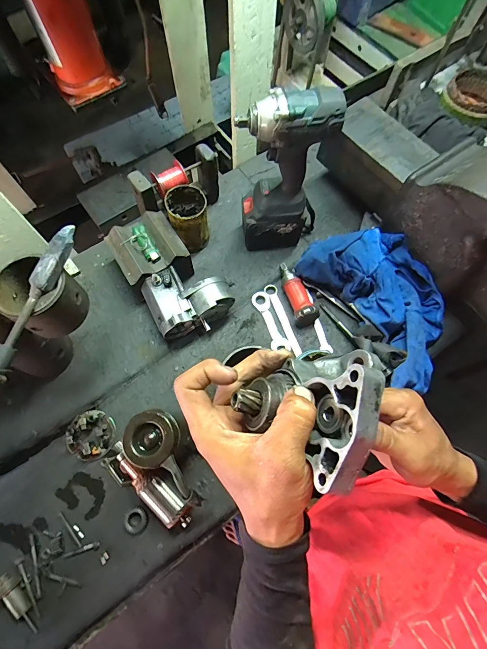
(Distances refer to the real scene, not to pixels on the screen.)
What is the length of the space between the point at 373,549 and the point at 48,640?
491mm

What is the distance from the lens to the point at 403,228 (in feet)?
1.970

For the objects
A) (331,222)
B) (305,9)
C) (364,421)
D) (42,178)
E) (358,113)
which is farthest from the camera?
(42,178)

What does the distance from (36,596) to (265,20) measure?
1.096m

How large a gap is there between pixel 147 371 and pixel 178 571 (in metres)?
1.018

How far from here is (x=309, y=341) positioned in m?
0.627

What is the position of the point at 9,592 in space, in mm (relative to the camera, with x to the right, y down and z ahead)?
(-340, 389, 477)

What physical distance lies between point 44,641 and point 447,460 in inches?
23.71

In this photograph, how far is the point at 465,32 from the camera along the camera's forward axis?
813 mm

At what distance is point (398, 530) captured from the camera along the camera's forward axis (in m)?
0.329

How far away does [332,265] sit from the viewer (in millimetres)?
573

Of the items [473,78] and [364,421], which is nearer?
[364,421]

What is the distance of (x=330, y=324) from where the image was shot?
25.13 inches

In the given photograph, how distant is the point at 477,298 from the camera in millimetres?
573

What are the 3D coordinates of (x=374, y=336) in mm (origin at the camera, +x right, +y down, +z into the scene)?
(234, 21, 587)

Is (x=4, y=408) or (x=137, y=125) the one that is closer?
(x=4, y=408)

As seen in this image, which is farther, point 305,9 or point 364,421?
point 305,9

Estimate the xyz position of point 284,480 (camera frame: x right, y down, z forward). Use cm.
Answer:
(2.7, 10.1, 21.2)

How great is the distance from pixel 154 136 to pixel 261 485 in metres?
1.485

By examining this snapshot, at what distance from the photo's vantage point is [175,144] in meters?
1.110

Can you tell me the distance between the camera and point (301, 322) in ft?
2.074

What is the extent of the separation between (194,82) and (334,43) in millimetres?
571

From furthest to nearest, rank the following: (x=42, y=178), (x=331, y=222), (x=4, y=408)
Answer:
(x=42, y=178)
(x=331, y=222)
(x=4, y=408)
